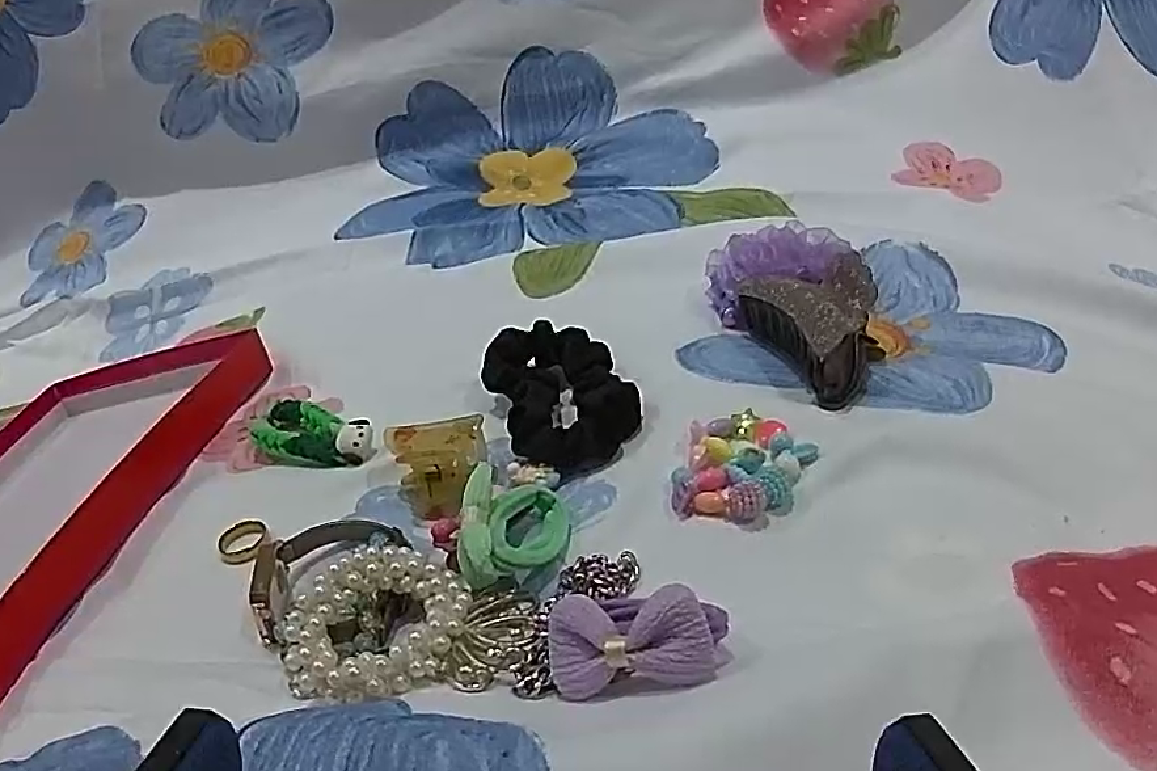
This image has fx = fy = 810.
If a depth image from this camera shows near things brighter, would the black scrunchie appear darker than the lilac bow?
yes

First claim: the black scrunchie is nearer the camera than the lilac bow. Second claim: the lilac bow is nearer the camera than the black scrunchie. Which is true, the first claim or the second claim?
the second claim

